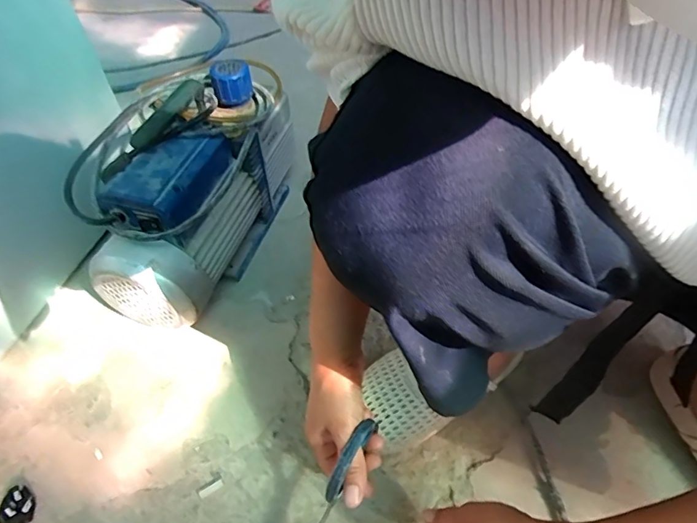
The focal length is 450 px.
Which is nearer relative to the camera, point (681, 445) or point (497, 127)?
point (497, 127)

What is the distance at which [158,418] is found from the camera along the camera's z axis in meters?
0.538

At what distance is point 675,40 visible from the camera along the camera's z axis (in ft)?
0.437

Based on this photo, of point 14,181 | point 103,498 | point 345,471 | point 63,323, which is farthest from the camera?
point 63,323

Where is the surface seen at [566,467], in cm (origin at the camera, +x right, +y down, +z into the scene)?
(23.4, 22.1, 48.4)

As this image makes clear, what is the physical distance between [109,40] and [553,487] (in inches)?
51.64

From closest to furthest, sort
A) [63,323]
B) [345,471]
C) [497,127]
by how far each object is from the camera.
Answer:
[497,127] → [345,471] → [63,323]

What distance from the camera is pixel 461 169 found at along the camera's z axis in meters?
0.152

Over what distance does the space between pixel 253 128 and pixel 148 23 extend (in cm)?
93.4

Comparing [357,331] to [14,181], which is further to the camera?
[14,181]

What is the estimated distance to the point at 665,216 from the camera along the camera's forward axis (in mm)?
166

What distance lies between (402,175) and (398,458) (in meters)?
0.422

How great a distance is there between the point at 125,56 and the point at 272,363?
0.947m

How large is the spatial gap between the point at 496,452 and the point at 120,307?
501mm

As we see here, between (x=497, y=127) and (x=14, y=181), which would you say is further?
(x=14, y=181)

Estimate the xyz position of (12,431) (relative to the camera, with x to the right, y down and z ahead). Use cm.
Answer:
(-39.6, 20.0, 53.4)

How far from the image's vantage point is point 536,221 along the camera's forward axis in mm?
159

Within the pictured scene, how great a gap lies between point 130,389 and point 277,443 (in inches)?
7.89

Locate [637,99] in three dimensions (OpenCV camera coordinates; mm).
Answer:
(92, -51, 144)

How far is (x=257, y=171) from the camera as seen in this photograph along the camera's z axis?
26.10 inches

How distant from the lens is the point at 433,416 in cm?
50.7

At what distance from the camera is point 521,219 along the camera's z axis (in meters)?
0.157

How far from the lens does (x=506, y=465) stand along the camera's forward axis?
490mm
